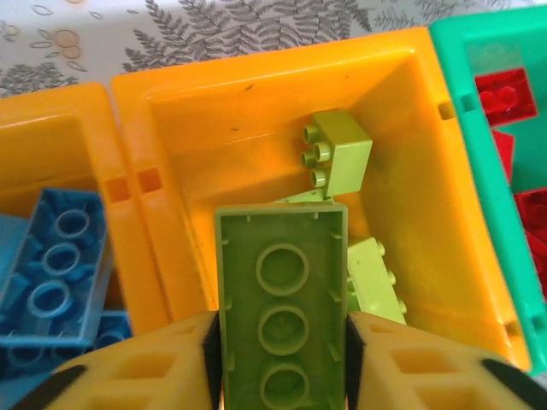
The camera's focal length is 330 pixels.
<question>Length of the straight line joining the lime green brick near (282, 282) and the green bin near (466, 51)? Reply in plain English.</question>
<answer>The distance is about 0.119 metres.</answer>
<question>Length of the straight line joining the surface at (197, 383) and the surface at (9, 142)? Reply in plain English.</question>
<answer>The distance is about 0.096 metres.</answer>
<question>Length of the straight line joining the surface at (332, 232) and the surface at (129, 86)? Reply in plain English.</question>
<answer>The distance is about 0.076 metres.</answer>
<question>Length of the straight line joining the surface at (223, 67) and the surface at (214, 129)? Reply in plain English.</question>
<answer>The distance is about 0.043 metres.</answer>
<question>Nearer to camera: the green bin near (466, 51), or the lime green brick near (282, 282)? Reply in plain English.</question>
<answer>the lime green brick</answer>
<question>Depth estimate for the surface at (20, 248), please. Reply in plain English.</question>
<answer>I'd estimate 0.130 metres.</answer>
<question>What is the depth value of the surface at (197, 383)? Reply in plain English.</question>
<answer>Roughly 0.066 metres.</answer>
